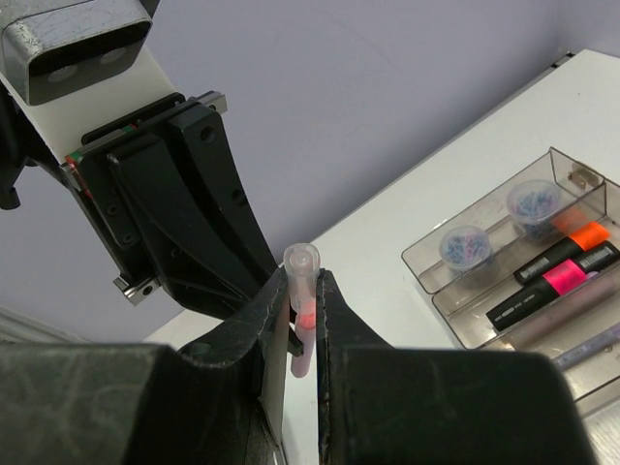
From the viewpoint of this photo, the pink-black highlighter at x=545, y=286 is 40.2 cm away.
From the viewpoint of this photo, the orange-black highlighter at x=573, y=244 is 42.6 cm away.
From the viewpoint of this photo, the tray at x=581, y=179 is 44.5 cm away.
From the viewpoint of this photo, point x=484, y=199 is 47.6 cm away.
From the viewpoint of this photo, point x=79, y=289 is 63.7 cm away.
